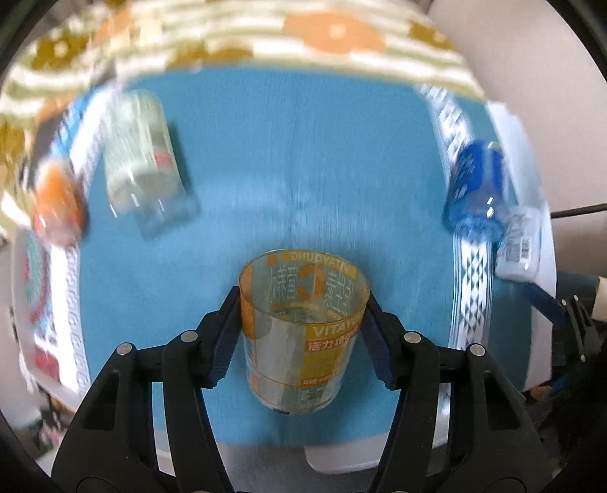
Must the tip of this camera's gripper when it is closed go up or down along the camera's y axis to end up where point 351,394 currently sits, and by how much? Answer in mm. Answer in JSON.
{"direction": "down", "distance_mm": 117}

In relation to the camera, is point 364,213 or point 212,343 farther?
point 364,213

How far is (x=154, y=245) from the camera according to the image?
0.18 meters

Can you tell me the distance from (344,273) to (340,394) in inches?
5.94

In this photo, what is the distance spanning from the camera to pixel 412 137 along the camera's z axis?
0.23 metres

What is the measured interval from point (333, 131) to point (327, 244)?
0.371 ft

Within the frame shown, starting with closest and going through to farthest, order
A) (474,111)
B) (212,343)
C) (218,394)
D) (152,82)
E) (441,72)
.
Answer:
1. (212,343)
2. (218,394)
3. (152,82)
4. (474,111)
5. (441,72)

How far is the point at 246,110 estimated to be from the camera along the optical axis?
0.21 metres

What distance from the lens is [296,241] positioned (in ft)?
0.64

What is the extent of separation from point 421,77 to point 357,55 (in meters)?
0.18

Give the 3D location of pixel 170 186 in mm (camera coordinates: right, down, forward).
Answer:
(-106, -38, 165)

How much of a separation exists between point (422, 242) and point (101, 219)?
0.33 meters

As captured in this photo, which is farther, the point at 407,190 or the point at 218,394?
the point at 407,190

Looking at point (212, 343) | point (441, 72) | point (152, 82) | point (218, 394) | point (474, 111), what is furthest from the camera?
point (441, 72)

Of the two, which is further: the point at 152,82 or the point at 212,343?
the point at 152,82

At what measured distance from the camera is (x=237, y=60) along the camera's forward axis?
43.3 cm

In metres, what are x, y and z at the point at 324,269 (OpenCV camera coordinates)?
(0.010, 0.017, 0.107)

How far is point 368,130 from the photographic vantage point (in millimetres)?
221

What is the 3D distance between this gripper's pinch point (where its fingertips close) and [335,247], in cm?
7.8

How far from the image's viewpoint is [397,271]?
0.20 m

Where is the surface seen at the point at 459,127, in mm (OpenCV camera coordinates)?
(213, -143, 240)

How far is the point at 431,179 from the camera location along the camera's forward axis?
0.725 ft

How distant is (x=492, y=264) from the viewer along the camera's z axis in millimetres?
214

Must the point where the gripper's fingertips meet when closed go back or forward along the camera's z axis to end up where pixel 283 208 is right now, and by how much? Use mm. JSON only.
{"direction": "forward", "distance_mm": 69}

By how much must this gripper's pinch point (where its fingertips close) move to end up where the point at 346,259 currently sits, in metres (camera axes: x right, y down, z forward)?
(0.039, -0.012, 0.068)

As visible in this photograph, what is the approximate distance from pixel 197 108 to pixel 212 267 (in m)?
0.17

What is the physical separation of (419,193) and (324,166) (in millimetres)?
102
